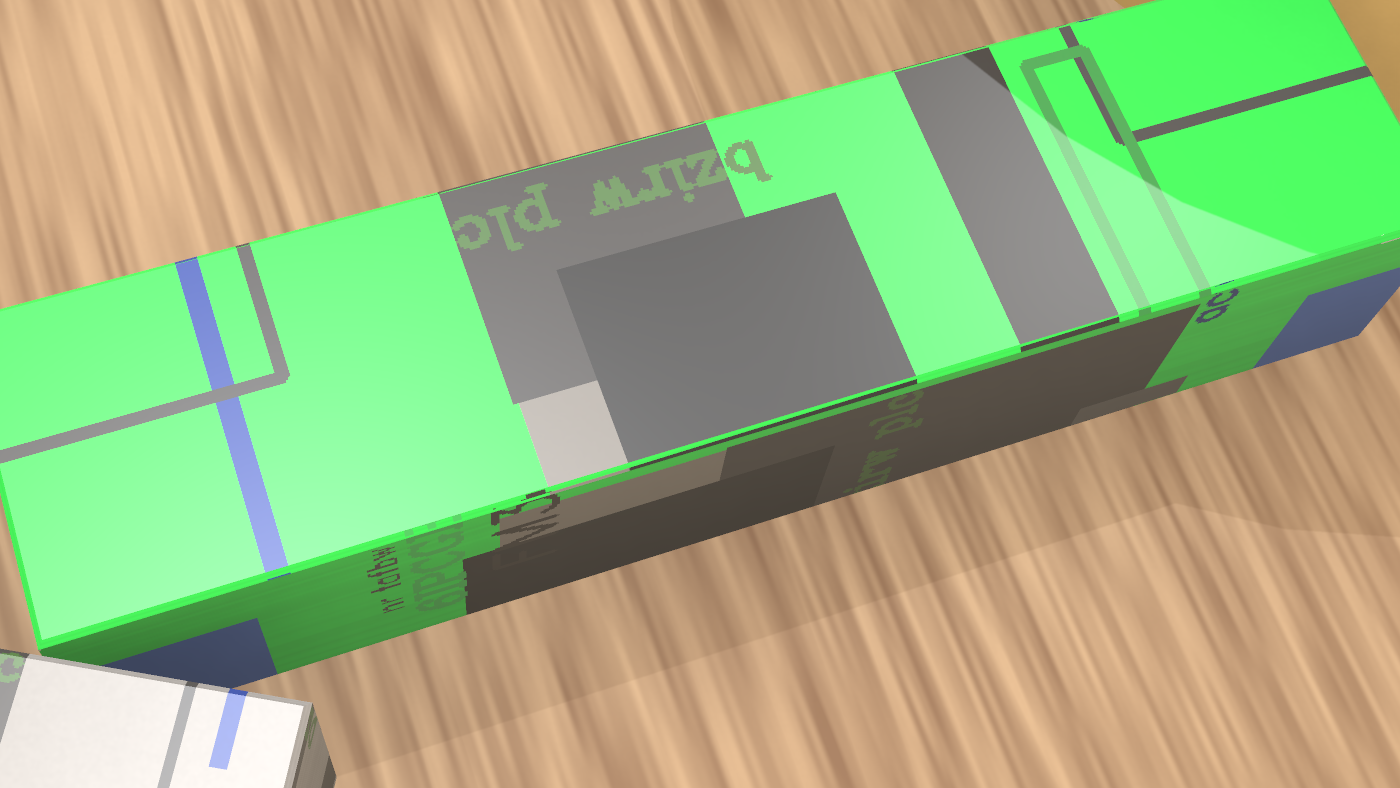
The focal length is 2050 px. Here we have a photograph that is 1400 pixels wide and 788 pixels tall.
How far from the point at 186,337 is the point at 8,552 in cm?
5.0

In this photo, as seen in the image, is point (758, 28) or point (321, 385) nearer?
point (321, 385)

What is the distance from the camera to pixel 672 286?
271 millimetres

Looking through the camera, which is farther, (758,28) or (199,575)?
(758,28)

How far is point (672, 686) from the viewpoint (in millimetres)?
287

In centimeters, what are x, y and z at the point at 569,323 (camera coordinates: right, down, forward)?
(-1.7, -0.9, 26.7)

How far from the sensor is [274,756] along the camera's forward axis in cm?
24.1

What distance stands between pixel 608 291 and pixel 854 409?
36mm

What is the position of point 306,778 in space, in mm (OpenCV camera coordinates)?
(-48, 47, 250)

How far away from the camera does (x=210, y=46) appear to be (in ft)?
1.066

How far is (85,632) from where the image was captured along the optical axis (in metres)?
0.245

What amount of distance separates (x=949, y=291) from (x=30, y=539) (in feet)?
0.398

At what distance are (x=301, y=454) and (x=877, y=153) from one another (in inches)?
3.48

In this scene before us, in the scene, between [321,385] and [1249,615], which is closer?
[321,385]

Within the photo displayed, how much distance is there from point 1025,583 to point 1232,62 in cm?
8.0

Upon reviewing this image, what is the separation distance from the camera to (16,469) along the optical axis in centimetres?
25.3

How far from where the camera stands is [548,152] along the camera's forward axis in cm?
32.2

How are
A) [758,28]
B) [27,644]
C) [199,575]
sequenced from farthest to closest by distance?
1. [758,28]
2. [27,644]
3. [199,575]

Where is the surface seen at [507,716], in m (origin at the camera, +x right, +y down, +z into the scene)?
(-0.027, 0.045, 0.284)

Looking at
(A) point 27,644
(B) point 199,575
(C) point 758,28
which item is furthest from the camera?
(C) point 758,28

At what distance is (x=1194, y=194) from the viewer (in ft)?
0.929

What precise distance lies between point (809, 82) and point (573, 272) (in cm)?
7.8

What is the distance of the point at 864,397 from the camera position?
267 mm
